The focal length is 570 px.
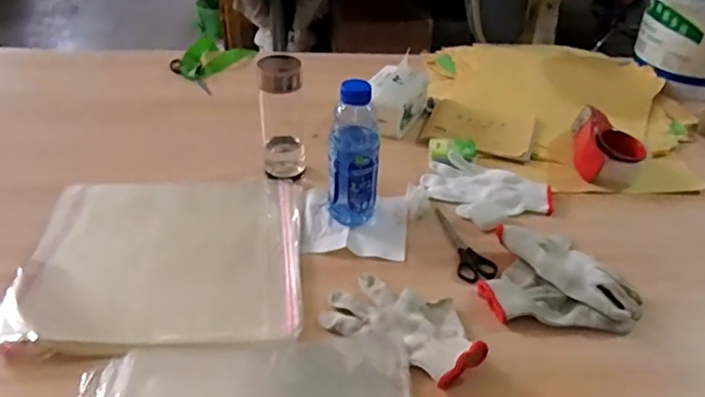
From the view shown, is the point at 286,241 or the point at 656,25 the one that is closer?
the point at 286,241

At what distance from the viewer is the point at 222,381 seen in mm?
593

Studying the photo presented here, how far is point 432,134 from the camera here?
0.969m

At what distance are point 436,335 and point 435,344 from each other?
0.011m

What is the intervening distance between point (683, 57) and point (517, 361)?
32.72 inches

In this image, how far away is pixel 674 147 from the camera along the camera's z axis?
1002 mm

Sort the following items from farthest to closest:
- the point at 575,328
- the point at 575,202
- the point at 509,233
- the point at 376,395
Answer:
the point at 575,202 → the point at 509,233 → the point at 575,328 → the point at 376,395

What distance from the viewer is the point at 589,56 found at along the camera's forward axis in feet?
4.111

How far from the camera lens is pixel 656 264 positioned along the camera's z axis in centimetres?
76.4

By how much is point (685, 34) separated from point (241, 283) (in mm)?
981

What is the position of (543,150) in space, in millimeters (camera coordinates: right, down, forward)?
(325, -82, 971)

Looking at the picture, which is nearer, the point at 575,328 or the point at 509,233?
the point at 575,328

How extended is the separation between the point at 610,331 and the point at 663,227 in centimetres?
24.5

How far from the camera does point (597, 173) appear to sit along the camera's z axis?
908mm

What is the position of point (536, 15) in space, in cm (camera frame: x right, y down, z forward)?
(43.9, -43.7, 136.5)

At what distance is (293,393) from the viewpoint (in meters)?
0.582

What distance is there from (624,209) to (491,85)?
1.238ft

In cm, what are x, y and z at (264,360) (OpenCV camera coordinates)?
(-9.5, 17.5, 61.6)

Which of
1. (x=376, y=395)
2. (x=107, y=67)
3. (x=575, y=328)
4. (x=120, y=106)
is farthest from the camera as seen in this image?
(x=107, y=67)

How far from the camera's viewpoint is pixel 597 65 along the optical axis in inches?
46.81

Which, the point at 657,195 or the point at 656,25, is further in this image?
the point at 656,25

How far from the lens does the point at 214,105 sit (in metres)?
1.063

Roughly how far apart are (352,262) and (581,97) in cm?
61.5
